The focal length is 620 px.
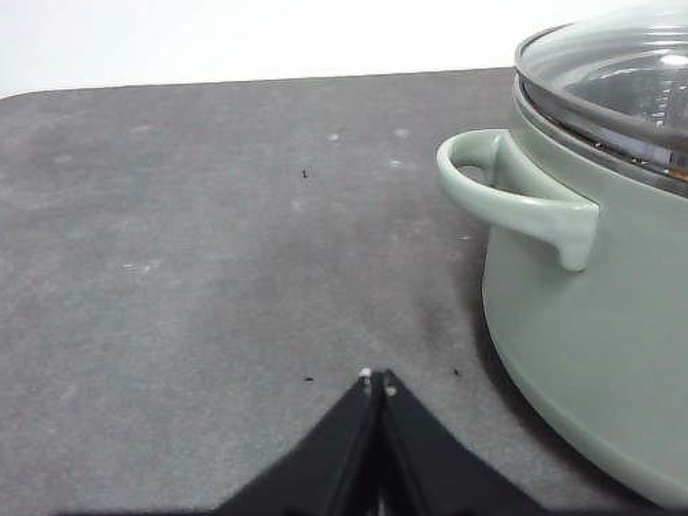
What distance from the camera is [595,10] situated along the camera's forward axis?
29.34 inches

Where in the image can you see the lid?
[677,73]

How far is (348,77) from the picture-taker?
2.430 feet

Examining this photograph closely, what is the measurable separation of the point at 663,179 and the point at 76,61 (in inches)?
28.03

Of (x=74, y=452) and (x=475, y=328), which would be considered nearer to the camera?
(x=74, y=452)

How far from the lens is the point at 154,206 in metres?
0.477

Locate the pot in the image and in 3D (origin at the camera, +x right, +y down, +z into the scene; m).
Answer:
[655,334], at (0.097, 0.024, 0.190)

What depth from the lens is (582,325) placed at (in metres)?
0.213

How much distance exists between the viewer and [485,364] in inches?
12.20

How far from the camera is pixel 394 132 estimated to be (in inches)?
23.03

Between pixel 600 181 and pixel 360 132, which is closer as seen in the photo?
pixel 600 181

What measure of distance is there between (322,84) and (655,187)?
1.926 feet

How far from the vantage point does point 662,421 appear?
20.0 centimetres

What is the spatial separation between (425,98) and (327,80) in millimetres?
136

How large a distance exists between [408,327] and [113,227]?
9.36 inches

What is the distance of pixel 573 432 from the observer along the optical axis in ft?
0.771

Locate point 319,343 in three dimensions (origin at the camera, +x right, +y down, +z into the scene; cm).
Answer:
(-1.3, 4.6, 33.0)

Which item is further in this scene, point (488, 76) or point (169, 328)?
point (488, 76)

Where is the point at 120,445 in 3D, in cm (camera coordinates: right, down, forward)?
(-9.8, 8.2, 28.0)
